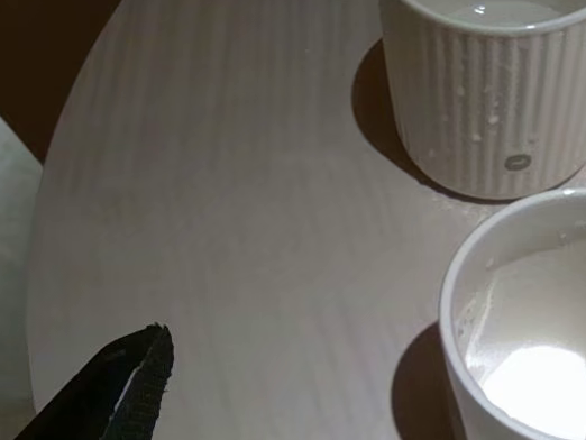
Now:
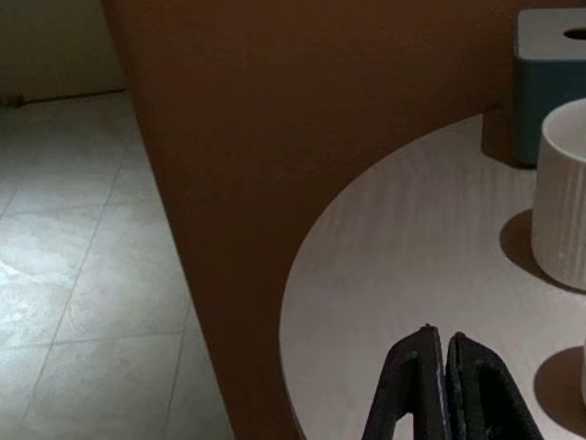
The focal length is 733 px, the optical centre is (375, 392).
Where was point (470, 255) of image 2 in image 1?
[306, 128]
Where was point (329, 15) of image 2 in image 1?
out of view
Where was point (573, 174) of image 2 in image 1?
[433, 42]
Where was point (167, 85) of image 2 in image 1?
out of view
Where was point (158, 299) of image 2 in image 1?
hidden
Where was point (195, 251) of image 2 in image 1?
out of view
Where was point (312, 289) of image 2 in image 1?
[69, 223]
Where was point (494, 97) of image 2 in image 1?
out of view
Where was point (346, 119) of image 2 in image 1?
out of view
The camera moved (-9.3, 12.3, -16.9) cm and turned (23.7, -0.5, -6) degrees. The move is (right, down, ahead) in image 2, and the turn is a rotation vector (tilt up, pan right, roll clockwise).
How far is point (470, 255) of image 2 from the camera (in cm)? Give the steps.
In image 1: (306, 128)
Lens distortion: small
Without the rotation = (306, 128) rotated by (-23.7, 0.5, 6) degrees = (327, 436)
Parallax in y = 436 - 255 = 181 px
Pixels from centre = 436 - 392 = 44 px
Depth = (focal length * move down - pixels from centre * move ahead) / parallax = (733 * 12.3 - 44 * (-16.9)) / 181 = (9015.9 - (-743.6)) / 181 = 9759.5 / 181 = 53.9 cm
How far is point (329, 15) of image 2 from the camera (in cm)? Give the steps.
In image 1: out of view, so can't triangulate
Estimated depth: about 65.6 cm
